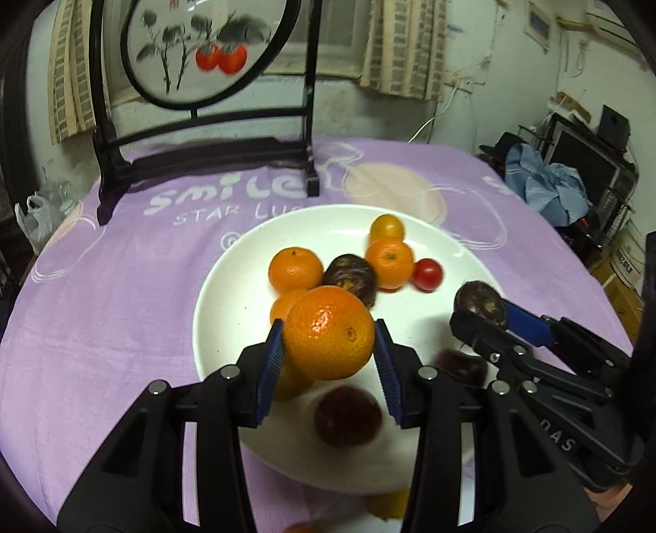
**From the camera's point of view, which is nearer: the orange mandarin or the white plate?**
orange mandarin

**Does the orange mandarin fit in 70 mm of space side to side? (Y/N)**
Y

**Straight-line distance, the white plate at [229, 283] to the orange mandarin at [328, 331] (mm)? Leave out the unit.**
122

